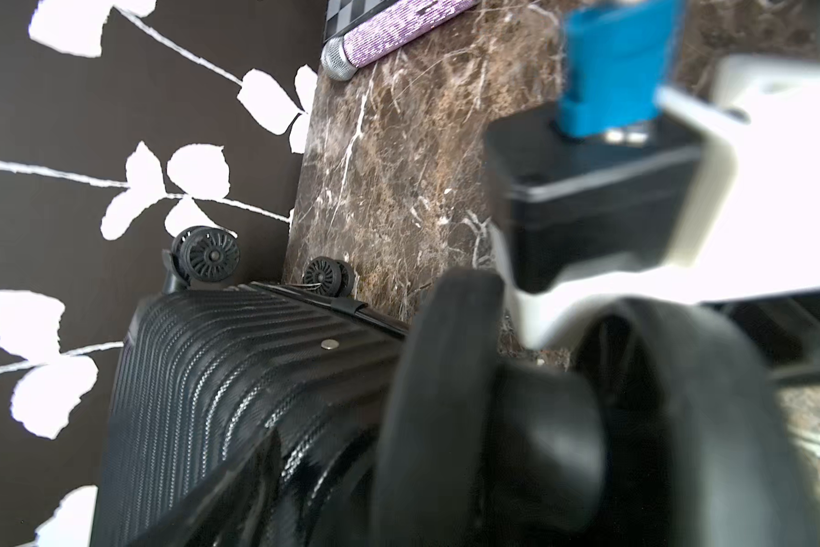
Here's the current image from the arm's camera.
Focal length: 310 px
Q1. From the wrist camera view, how far is the purple glitter microphone from the fingertips?
A1. That's about 41.0 centimetres.

